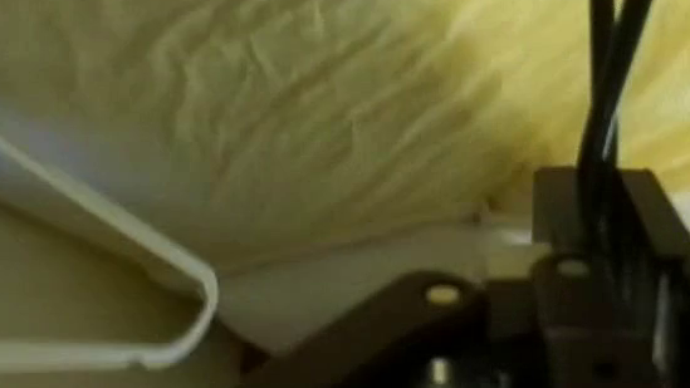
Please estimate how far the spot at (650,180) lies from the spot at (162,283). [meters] 1.875 meters
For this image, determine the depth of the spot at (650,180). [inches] 6.2 inches
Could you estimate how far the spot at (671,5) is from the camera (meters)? 1.055 meters
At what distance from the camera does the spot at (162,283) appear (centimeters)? 197.4 centimeters
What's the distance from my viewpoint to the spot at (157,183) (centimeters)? 148.6 centimeters
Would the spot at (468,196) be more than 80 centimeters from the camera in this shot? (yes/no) yes
